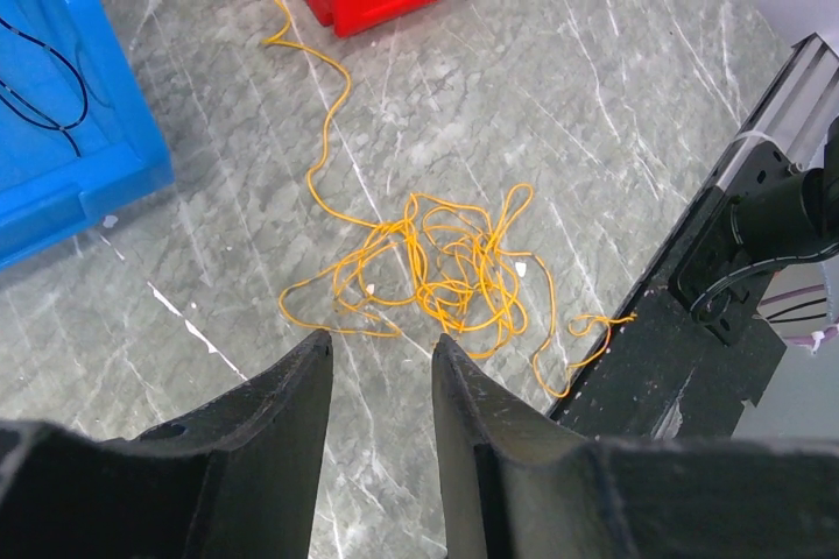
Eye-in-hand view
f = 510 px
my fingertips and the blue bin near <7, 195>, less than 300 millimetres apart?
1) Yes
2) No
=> 1
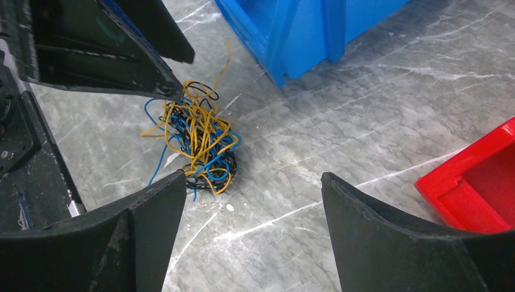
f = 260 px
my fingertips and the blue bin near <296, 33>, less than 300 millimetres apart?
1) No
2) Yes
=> 2
